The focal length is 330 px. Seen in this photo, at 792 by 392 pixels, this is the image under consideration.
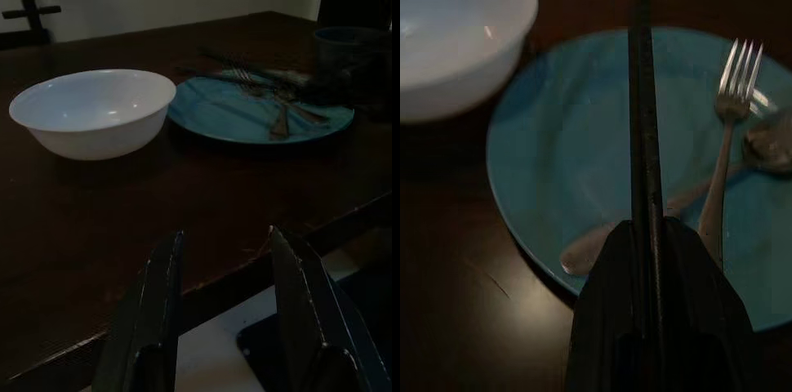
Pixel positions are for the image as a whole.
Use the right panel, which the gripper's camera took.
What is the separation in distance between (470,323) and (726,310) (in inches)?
4.42

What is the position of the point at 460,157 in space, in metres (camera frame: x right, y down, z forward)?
(-0.071, -0.021, 0.179)

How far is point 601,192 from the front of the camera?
168 millimetres

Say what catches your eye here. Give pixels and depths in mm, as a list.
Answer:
- blue round plate (598,172): 174 mm
- metal fork (724,155): 183 mm

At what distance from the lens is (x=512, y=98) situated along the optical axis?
173 millimetres

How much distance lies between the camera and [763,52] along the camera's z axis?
0.783 ft

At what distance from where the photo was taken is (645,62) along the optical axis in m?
0.122

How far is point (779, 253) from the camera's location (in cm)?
15.0

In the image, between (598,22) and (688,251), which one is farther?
(598,22)

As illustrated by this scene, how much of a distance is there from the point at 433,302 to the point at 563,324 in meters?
0.056

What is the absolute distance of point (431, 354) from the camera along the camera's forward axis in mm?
136

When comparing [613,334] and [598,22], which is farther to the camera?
[598,22]

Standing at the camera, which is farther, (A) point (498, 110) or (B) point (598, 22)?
(B) point (598, 22)

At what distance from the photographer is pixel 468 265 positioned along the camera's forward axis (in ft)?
0.503

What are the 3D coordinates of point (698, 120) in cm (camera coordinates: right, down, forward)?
(6.1, -4.5, 19.5)

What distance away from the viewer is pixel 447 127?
188mm

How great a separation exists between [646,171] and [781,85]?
14.7 cm

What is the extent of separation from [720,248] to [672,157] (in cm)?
5.6
